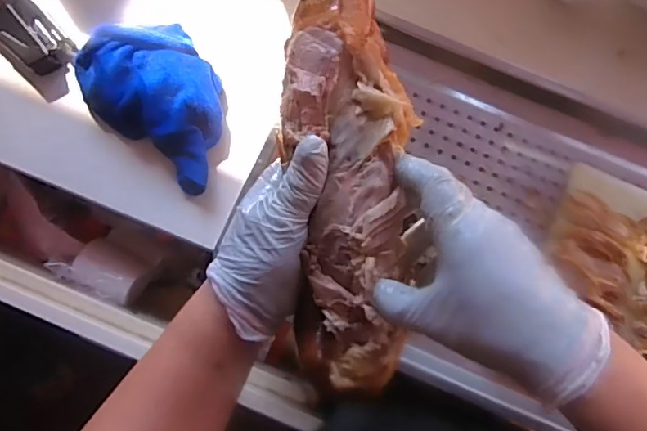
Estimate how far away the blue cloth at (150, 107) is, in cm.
58.6
